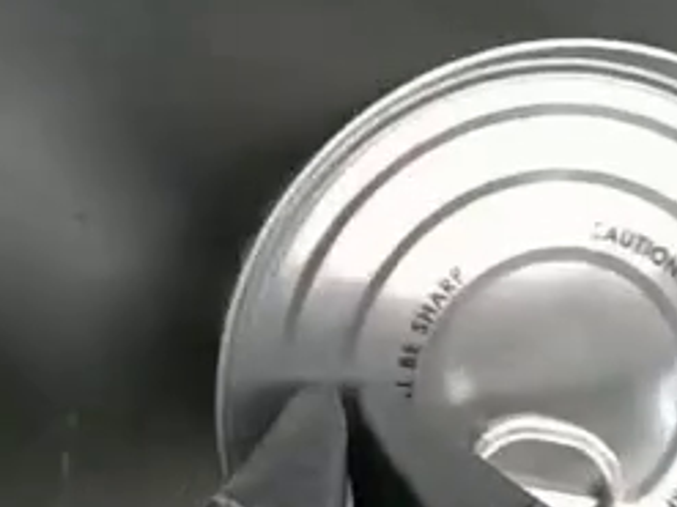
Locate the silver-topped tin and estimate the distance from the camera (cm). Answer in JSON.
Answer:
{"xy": [639, 316], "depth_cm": 13.2}

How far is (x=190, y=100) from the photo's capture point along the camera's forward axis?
0.424 ft

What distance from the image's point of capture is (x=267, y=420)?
12.7cm

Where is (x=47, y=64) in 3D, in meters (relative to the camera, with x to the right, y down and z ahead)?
(-0.042, -0.027, 0.126)

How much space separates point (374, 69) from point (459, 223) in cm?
2.6

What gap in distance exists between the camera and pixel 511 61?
0.426 ft

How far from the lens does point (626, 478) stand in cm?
13.2

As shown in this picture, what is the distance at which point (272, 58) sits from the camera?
0.428ft

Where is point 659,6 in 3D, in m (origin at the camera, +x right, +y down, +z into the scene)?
(0.048, -0.037, 0.138)

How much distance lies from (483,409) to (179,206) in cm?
5.3

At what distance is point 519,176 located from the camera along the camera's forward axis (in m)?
0.129

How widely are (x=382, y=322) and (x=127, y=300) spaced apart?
0.037 metres

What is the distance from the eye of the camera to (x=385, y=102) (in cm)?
12.5

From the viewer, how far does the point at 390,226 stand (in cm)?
12.8
